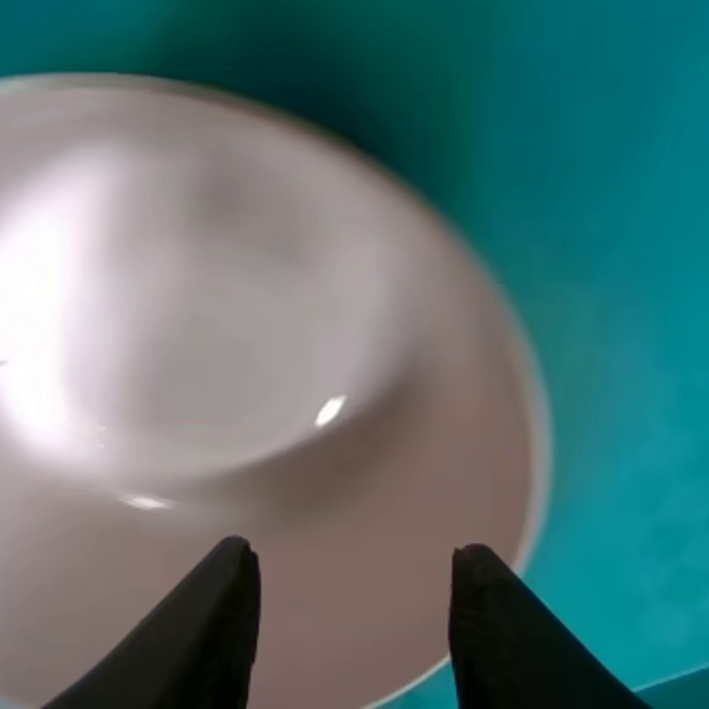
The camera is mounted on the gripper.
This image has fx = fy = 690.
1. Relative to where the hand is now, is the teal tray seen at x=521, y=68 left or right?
right
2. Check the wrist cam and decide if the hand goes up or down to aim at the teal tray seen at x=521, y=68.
up
